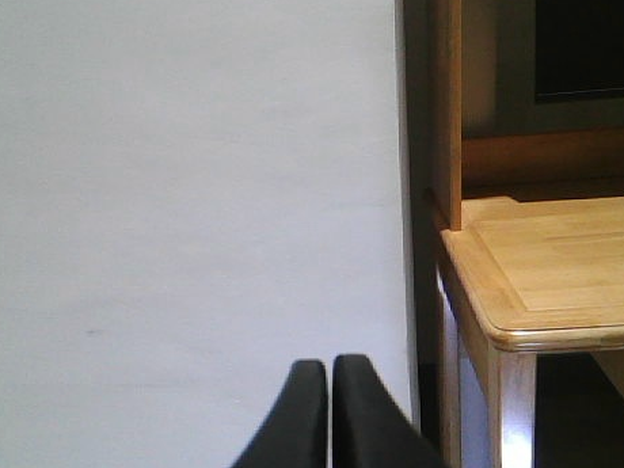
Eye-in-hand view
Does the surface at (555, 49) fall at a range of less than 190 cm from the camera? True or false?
true
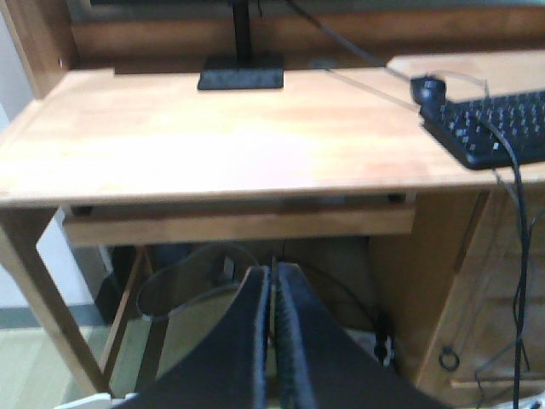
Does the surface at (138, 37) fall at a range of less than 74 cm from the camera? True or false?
false
